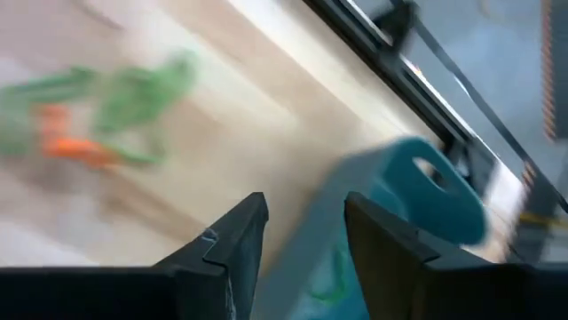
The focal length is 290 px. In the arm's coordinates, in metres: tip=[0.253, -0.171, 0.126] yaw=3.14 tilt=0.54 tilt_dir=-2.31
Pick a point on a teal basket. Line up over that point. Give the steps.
Teal basket: pixel (400, 204)
Spot straight below the gripper: (232, 186)
Error right in the picture ≈ 0.183 m
Error up in the picture ≈ -0.024 m
Picture right, in the arm's axes = (cos(yaw), sin(yaw)) = (cos(3.14), sin(3.14)) = (-1.000, 0.002)
Picture up, in the arm's axes = (-sin(yaw), cos(yaw)) = (-0.002, -1.000)
Move = error right · picture right + error up · picture up = 0.183 · (-1.000, 0.002) + (-0.024) · (-0.002, -1.000) = (-0.183, 0.024) m
Target = tip + move = (0.253, -0.171) + (-0.183, 0.024) = (0.070, -0.147) m
Length of the move = √((-0.183)² + 0.024²) = 0.185 m
Lined up before the move (within 0.02 m)? 0.185 ≥ 0.02, so no
